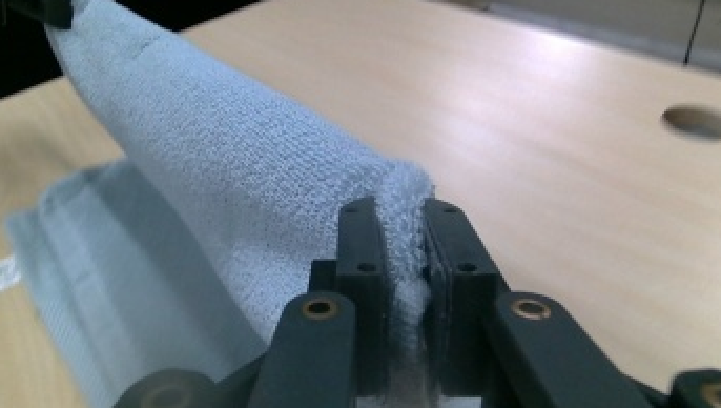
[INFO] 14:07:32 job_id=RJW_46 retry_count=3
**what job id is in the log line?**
RJW_46

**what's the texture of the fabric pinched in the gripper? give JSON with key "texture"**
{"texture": "fuzzy, looped terry"}

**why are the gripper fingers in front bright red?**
They're not red, they're black.

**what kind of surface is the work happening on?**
It's a light wood-look tabletop.

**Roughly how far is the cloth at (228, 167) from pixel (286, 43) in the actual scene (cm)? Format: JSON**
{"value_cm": 42.7}

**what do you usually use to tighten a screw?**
A screwdriver

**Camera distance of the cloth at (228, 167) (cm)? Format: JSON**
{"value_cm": 16.4}

